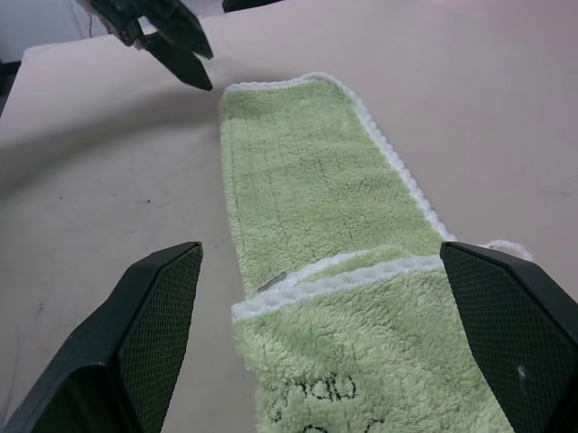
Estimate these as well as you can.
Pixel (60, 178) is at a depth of 10.4 in.
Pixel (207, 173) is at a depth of 10.2 in.
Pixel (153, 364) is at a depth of 2.7 in.
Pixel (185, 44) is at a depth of 11.2 in.
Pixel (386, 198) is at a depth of 8.5 in.
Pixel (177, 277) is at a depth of 3.3 in.
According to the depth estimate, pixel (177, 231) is 8.8 in from the camera.
